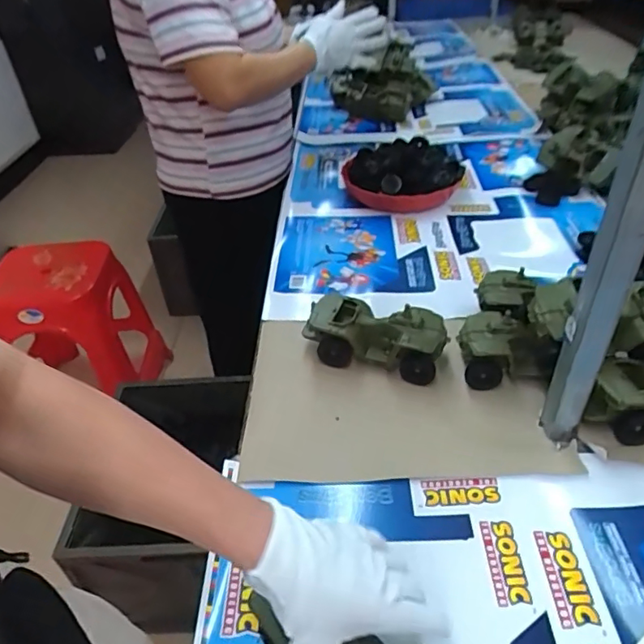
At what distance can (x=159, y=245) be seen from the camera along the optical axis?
173.0 cm

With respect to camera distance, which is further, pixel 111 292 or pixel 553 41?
pixel 553 41

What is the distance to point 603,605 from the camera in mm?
462

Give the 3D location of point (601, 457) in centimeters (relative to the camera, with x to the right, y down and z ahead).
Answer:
(29.9, 14.5, 57.0)

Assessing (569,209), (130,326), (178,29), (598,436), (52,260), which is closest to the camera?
(598,436)

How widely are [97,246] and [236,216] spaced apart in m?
0.602

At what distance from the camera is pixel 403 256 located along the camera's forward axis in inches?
35.87

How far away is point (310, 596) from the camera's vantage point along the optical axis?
345mm

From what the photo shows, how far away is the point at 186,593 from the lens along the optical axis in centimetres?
95.7

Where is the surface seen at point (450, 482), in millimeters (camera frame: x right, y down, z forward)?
(136, 169, 562)

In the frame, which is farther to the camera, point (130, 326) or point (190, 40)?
point (130, 326)

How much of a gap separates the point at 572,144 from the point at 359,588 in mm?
998

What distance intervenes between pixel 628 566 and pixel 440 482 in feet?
0.600

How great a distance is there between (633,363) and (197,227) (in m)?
0.760

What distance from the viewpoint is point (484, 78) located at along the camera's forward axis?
1.676 meters

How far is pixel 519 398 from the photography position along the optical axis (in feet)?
2.143

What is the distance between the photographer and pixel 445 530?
0.527m

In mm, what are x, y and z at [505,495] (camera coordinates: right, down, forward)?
(189, 179, 547)

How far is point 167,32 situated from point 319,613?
834 millimetres

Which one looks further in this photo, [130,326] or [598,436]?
[130,326]

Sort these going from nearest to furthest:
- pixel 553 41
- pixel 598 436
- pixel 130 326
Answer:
pixel 598 436 → pixel 130 326 → pixel 553 41

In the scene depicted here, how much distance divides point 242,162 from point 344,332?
526mm

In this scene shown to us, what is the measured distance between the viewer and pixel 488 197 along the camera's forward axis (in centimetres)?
105.6
